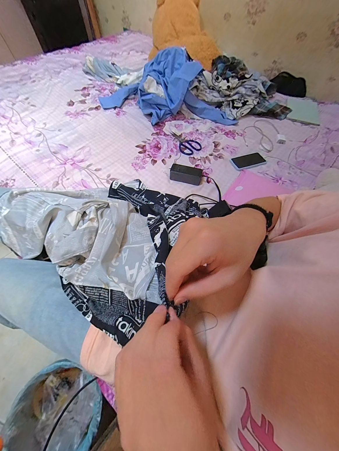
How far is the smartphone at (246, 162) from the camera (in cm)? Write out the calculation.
Edges: (232, 165), (263, 158)
True size across the line of sight: about 15.0 cm
Size in pixels = sqrt((263 - 232)^2 + (165 - 158)^2) = 32 px
Focal length: about 170 px
Depth = focal length * true size / size in pixels = 170 * 15.0 / 32 = 79.7 cm
